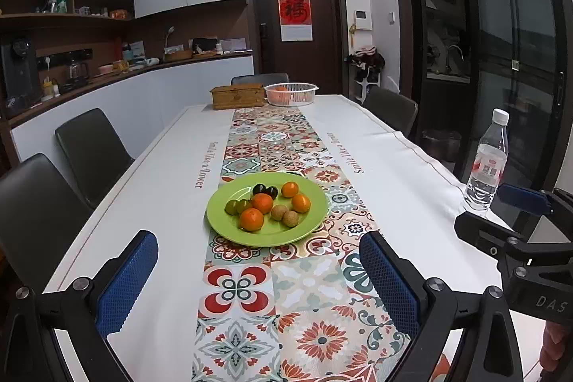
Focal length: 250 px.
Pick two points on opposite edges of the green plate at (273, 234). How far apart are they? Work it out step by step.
Real size ≈ 21.7 cm
Opposite edges: (206, 209), (327, 209)
Apparent size = 327 - 206 = 121 px
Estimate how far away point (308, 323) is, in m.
0.246
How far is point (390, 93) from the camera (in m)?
0.870
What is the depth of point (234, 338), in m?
0.235
